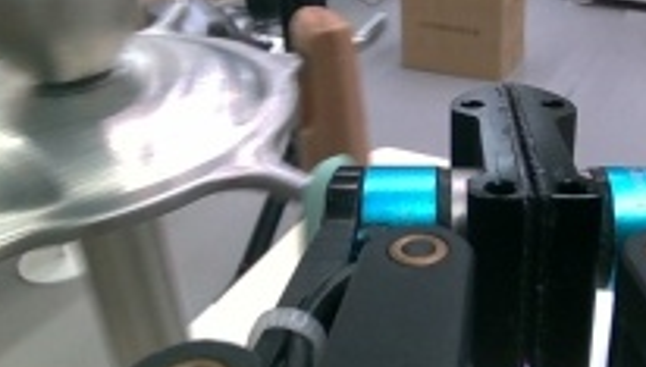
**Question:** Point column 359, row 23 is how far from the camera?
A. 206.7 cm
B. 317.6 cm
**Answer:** B

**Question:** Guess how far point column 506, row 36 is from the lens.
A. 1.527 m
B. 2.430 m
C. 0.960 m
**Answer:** B

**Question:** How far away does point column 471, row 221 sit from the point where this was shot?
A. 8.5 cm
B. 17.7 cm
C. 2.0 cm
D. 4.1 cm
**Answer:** A

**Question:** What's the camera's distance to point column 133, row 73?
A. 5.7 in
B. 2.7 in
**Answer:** A

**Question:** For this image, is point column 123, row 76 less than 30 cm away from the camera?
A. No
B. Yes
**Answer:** B

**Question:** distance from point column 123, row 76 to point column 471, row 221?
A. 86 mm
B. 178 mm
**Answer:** A

